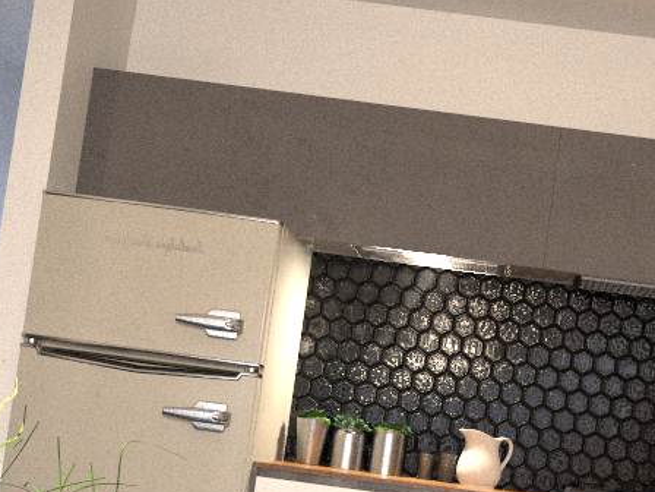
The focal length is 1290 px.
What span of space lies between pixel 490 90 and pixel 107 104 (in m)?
1.46

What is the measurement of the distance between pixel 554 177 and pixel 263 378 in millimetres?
1439

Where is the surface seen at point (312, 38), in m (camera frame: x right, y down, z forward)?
(-0.05, -0.81, 5.31)

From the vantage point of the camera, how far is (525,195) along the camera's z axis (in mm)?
4739

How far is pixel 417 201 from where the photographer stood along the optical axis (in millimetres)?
4791

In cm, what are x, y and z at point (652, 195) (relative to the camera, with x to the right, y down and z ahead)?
(118, -19, 467)

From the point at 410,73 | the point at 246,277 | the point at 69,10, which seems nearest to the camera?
the point at 246,277

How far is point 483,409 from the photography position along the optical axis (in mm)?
4972

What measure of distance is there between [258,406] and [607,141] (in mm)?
1590

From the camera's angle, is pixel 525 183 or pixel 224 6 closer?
pixel 525 183

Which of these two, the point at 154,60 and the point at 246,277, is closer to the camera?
the point at 246,277

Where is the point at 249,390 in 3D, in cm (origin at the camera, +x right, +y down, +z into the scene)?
(-26, 49, 441)

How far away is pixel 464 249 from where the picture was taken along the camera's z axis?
4740 mm

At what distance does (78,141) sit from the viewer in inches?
195

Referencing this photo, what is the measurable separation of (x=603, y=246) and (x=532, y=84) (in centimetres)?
83

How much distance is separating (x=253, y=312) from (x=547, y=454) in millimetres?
1317

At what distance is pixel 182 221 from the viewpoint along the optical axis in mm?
4524

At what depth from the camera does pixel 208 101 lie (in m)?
4.96

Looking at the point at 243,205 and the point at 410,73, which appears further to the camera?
the point at 410,73

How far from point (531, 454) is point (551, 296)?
62cm

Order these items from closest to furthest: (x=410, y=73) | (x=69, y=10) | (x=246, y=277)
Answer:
1. (x=246, y=277)
2. (x=69, y=10)
3. (x=410, y=73)

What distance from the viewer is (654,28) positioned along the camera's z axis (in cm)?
501

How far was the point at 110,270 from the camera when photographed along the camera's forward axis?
4.53m
